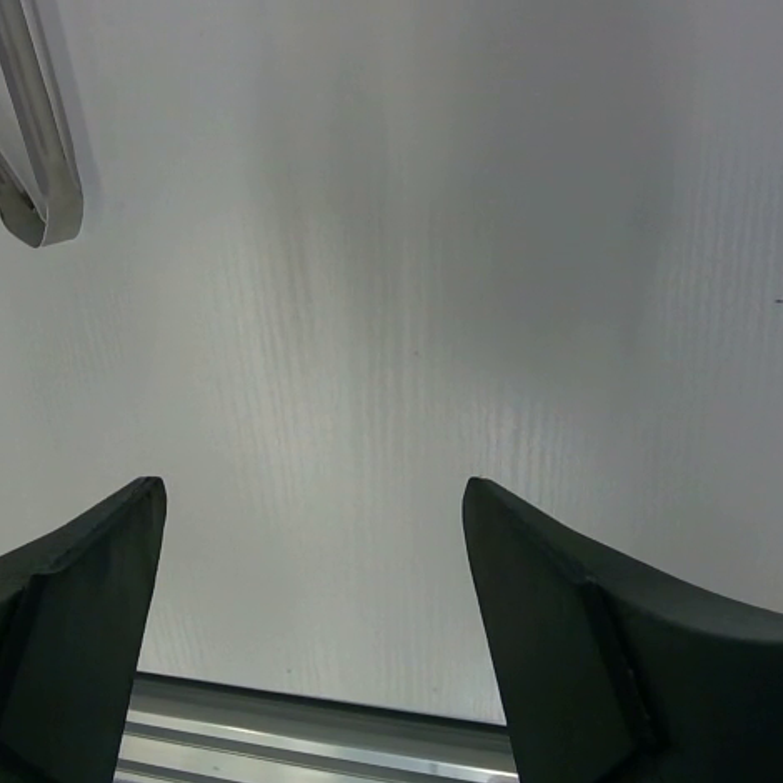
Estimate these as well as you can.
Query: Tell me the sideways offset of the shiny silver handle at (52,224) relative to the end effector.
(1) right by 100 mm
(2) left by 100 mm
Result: (2) left by 100 mm
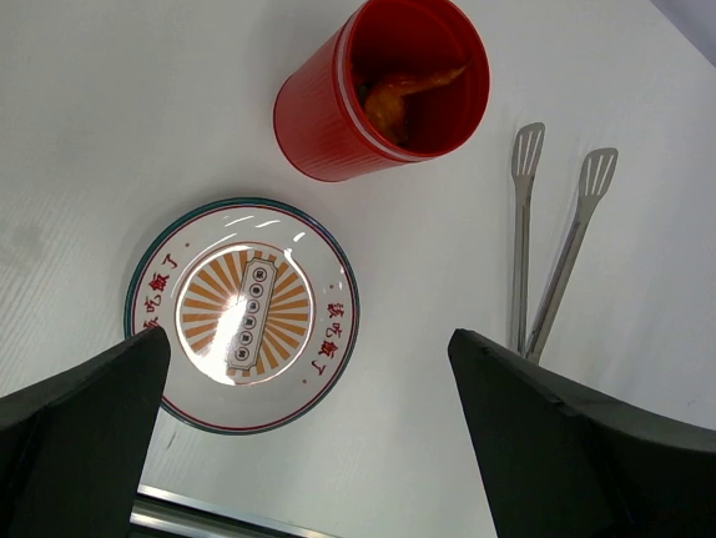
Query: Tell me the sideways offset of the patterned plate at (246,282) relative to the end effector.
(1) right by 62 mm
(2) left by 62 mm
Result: (2) left by 62 mm
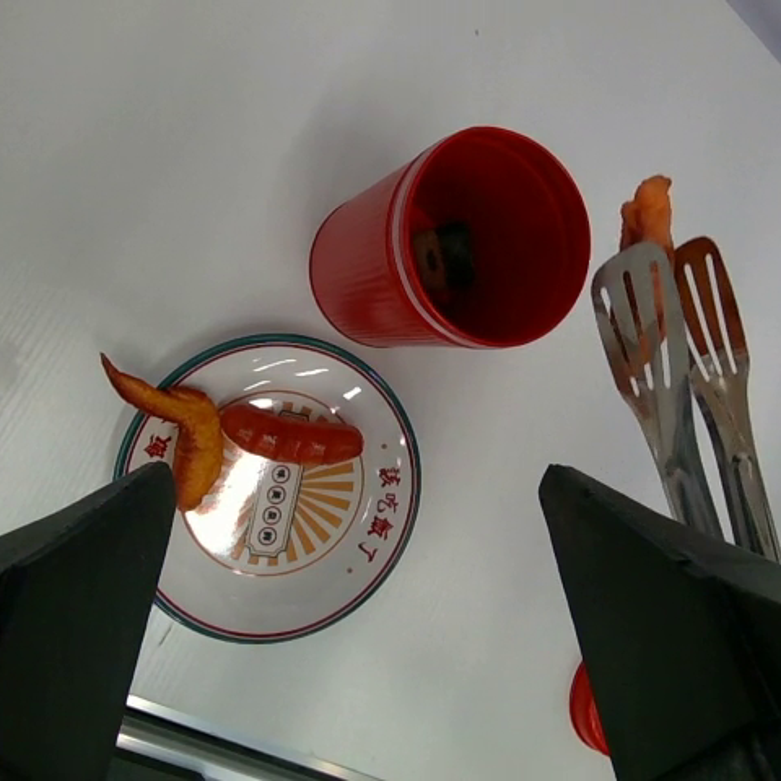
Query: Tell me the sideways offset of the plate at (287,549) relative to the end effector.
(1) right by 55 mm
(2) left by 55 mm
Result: (2) left by 55 mm
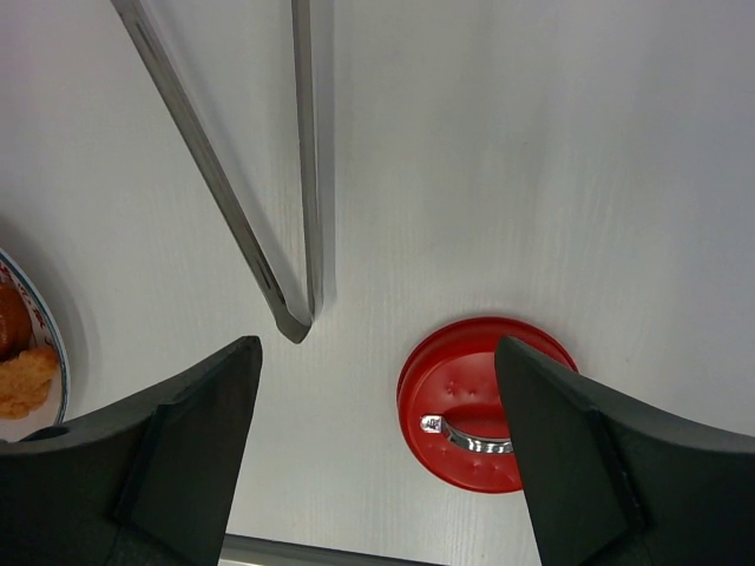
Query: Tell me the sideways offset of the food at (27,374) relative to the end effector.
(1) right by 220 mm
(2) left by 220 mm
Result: (2) left by 220 mm
